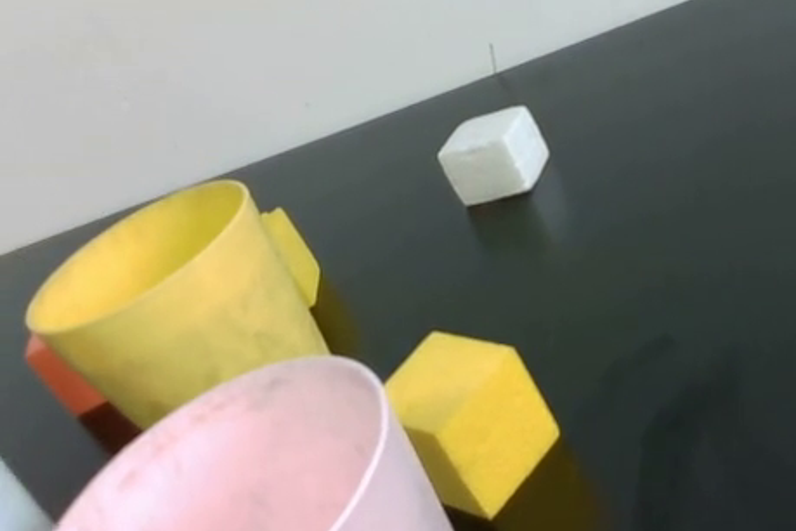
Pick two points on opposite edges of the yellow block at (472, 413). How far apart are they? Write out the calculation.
True span ≈ 5.2 cm
Opposite edges: (430, 334), (515, 491)
Span in the image = √((515 - 430)² + (491 - 334)²) = 179 px
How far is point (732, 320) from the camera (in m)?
0.299
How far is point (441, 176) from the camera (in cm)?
47.0
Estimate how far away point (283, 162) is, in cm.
56.5
